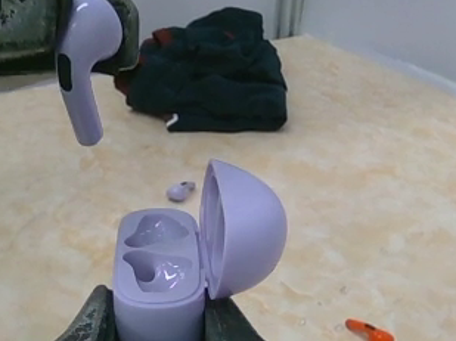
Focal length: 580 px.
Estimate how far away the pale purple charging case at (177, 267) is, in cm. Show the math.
Physical span ~ 4.7 cm
Endpoints: (119, 338), (254, 176)
Apparent span = sqrt((254 - 119)**2 + (338 - 176)**2) = 211 px
Depth = focal length * physical span / apparent span = 580 * 4.7 / 211 = 12.9 cm
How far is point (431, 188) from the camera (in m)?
0.525
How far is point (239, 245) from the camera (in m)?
0.121
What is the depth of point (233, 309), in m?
0.128
